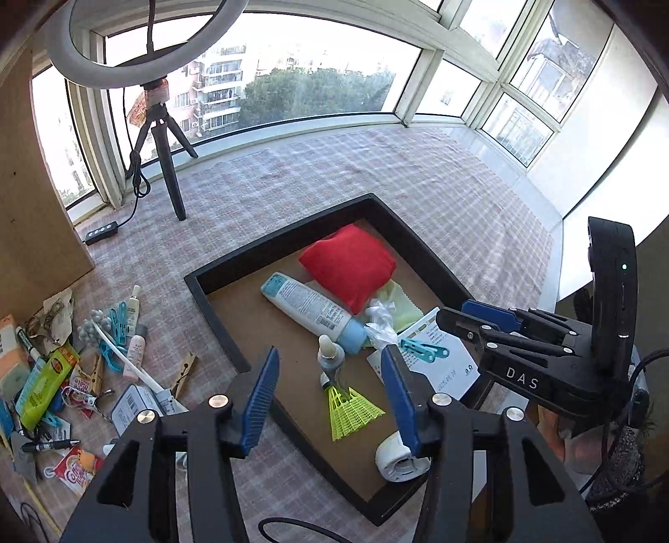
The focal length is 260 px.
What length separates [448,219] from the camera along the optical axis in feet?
1.67

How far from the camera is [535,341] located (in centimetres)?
11.5

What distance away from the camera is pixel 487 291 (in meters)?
0.43

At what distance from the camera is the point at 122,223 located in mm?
301

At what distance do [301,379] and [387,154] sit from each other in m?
0.57

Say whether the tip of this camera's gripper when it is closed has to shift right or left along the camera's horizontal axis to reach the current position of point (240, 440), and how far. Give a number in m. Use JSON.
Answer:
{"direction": "left", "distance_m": 0.026}

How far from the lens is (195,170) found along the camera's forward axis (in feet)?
1.33

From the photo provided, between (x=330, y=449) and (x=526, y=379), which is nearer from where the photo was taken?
(x=526, y=379)

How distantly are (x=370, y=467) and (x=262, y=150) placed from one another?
0.58 metres

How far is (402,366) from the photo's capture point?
0.322 ft

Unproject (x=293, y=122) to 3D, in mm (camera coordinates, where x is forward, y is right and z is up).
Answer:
(532, -91, 390)

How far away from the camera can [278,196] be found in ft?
1.36

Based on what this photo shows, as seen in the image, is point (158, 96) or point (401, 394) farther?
point (158, 96)

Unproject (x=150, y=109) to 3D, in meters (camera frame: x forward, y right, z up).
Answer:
(0.211, -0.231, 0.224)

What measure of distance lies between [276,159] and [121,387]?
47.1 cm

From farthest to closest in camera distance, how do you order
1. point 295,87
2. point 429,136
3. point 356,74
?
point 429,136 > point 356,74 > point 295,87

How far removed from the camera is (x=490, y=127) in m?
1.04

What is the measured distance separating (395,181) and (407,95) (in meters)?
0.43

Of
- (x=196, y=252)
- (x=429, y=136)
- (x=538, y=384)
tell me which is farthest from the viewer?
(x=429, y=136)

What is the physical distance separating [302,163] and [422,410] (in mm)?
506

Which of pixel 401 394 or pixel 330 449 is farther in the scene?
pixel 330 449

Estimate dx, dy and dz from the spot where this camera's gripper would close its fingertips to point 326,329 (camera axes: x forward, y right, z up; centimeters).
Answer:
(15.7, -0.4, -1.8)

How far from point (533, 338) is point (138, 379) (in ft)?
1.29

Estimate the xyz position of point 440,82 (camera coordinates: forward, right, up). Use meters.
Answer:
(0.716, 0.435, 0.794)

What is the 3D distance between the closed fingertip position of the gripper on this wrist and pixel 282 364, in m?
0.17

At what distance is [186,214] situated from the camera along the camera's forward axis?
0.35m

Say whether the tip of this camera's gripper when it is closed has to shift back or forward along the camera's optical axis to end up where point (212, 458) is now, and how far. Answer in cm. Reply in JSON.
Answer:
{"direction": "back", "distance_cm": 8.0}
